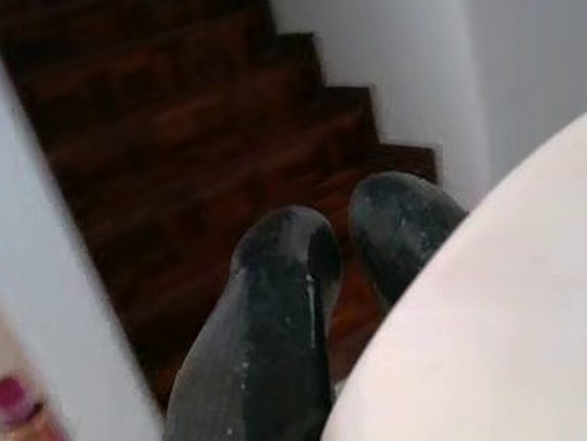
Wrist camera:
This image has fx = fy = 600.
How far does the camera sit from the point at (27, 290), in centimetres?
approx. 91.6 centimetres
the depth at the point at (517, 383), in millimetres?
approx. 77 millimetres
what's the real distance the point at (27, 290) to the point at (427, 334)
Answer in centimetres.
approx. 93.0 centimetres
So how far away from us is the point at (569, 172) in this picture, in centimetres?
approx. 9.6 centimetres
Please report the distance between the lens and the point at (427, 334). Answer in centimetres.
approx. 9.5 centimetres
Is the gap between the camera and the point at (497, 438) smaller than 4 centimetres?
no
